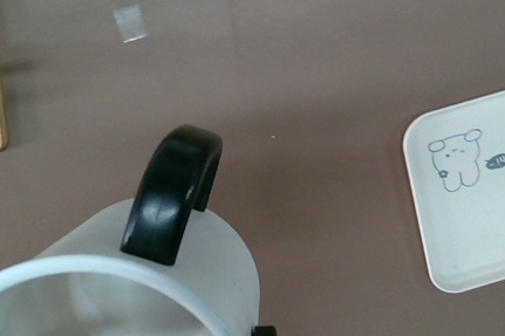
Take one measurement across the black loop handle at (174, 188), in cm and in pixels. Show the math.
Physical size ≈ 4.1 cm
Opposite edges: (150, 260), (196, 127)
Size in pixels = √((196 - 150)² + (260 - 127)²) = 141 px
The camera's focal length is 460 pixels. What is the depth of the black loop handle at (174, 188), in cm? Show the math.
Depth = focal length · physical size / size in pixels = 460 · 4.1 / 141 = 13.4 cm
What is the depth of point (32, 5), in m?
0.415
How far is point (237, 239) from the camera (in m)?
0.179
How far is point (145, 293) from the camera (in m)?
0.204
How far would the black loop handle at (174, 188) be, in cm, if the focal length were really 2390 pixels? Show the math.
Depth = focal length · physical size / size in pixels = 2390 · 4.1 / 141 = 69.5 cm
